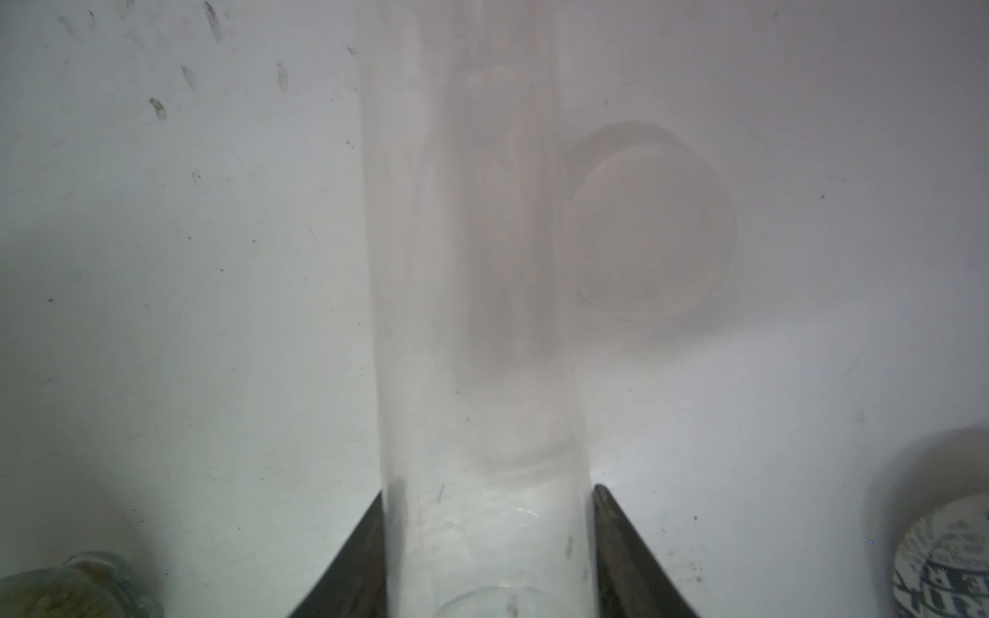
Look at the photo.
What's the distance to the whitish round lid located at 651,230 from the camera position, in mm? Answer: It's roughly 128 mm from the lens.
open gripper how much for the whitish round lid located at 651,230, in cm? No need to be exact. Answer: I'd put it at 6 cm.
